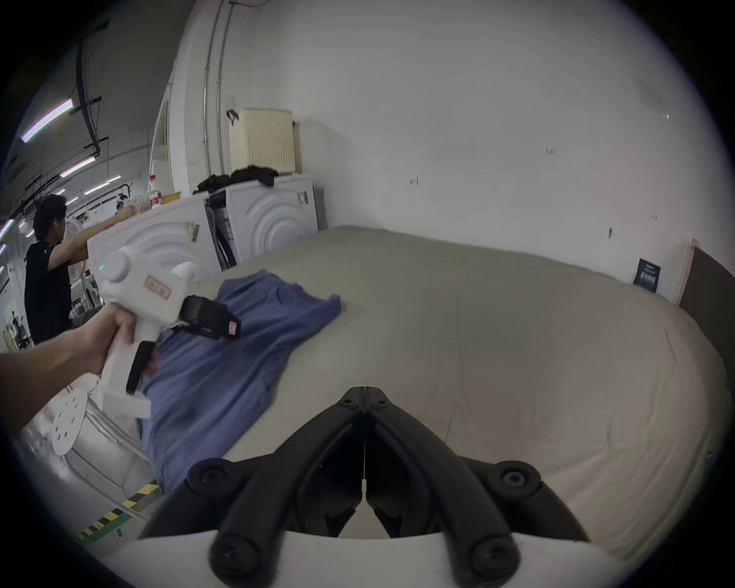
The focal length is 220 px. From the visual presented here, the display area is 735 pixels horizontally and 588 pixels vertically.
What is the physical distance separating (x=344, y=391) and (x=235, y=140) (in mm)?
1466

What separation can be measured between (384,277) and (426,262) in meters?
0.178

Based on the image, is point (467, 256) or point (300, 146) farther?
point (300, 146)

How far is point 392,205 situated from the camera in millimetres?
1092

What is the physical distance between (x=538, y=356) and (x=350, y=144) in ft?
4.211

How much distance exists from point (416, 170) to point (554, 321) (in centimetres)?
89.7

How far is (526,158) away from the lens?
0.625 meters

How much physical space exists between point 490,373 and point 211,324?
1.338 ft

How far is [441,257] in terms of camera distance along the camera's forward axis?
0.708m

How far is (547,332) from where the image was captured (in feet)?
1.063

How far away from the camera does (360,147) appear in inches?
40.44

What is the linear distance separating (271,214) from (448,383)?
107.5 centimetres

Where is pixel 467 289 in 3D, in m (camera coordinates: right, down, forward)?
(0.242, -0.012, 0.492)

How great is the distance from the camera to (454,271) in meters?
0.594

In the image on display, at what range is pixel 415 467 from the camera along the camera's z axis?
5.2cm

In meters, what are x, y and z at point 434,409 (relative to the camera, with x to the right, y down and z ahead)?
(0.083, 0.142, 0.238)

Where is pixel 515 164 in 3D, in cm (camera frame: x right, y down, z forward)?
(61.9, -54.6, 66.8)

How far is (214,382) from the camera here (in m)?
0.270

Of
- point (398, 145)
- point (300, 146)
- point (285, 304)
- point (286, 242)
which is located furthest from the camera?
point (300, 146)

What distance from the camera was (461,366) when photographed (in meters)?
0.292

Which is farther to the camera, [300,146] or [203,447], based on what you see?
[300,146]

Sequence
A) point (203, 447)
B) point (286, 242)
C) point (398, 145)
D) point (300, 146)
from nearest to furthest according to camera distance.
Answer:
1. point (203, 447)
2. point (398, 145)
3. point (286, 242)
4. point (300, 146)

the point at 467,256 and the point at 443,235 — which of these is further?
the point at 443,235
